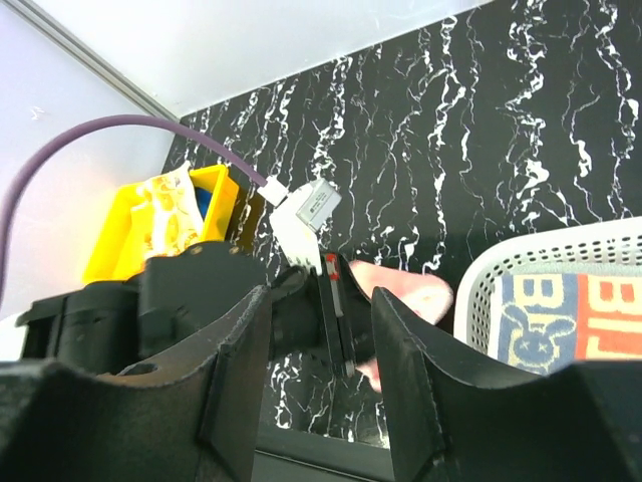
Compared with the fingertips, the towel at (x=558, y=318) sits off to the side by 207 millimetres to the right.
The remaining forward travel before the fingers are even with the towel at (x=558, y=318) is 89 millimetres.
